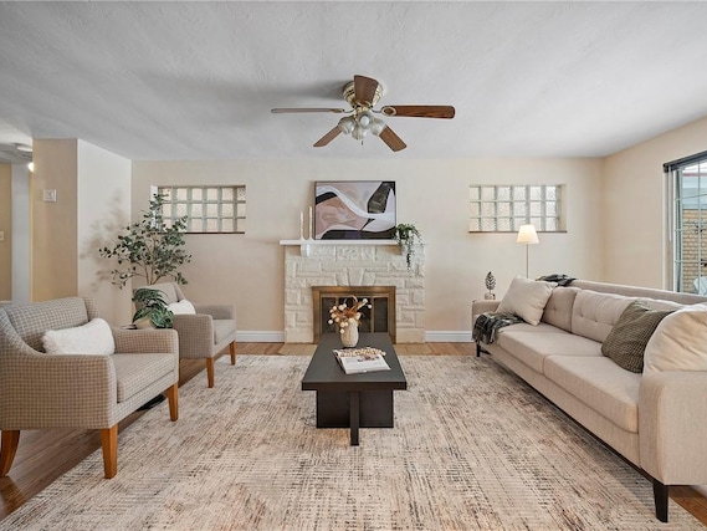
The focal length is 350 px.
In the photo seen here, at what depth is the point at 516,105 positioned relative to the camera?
2.92 m

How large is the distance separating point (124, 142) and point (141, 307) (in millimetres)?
2145

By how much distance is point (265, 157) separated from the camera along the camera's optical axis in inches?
178

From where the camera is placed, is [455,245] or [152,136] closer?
[152,136]

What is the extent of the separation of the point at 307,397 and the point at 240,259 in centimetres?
253

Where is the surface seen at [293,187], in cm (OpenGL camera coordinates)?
(-78, 103, -464)

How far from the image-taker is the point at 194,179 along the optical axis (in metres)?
4.70

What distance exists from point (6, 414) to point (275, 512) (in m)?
1.43

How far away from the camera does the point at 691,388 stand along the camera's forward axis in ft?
4.70

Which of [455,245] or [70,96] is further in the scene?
[455,245]

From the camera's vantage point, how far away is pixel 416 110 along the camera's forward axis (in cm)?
240

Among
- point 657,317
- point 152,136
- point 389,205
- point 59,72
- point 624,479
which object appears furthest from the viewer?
point 389,205

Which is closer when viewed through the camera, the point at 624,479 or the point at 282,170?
the point at 624,479

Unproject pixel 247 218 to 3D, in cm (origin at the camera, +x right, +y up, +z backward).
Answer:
(-139, 62, -467)

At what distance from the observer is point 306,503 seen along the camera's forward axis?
1568mm

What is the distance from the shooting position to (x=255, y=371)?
339cm

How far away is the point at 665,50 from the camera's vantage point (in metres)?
2.14

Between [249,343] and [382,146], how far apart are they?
296 cm

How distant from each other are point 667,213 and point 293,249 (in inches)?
167

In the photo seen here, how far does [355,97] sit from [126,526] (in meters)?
2.56

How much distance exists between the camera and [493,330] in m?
3.28

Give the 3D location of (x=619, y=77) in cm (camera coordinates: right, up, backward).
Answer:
(188, 132, -247)

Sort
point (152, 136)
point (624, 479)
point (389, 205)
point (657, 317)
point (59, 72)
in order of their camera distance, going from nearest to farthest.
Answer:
point (624, 479) → point (657, 317) → point (59, 72) → point (152, 136) → point (389, 205)
